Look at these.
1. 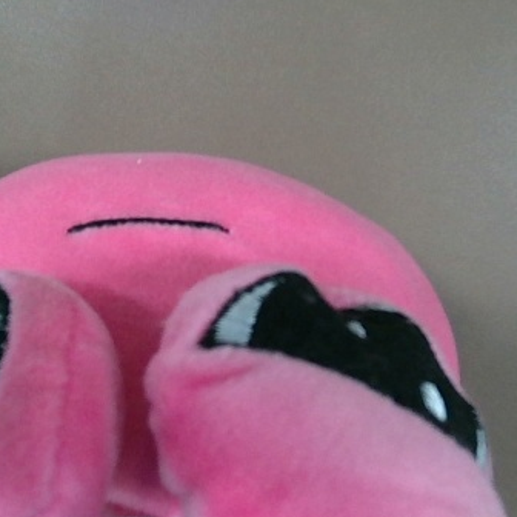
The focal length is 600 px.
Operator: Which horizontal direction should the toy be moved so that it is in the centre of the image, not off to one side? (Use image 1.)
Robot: right
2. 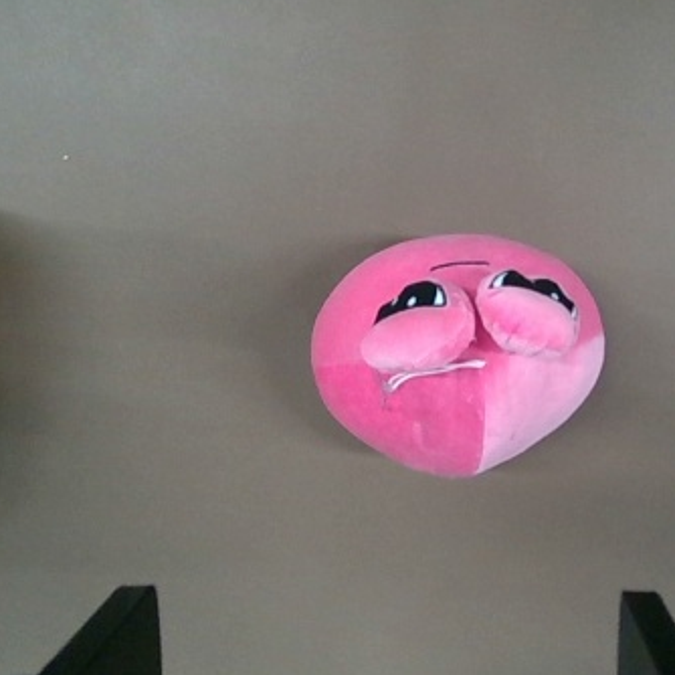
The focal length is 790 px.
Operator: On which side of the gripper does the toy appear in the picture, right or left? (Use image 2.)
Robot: right
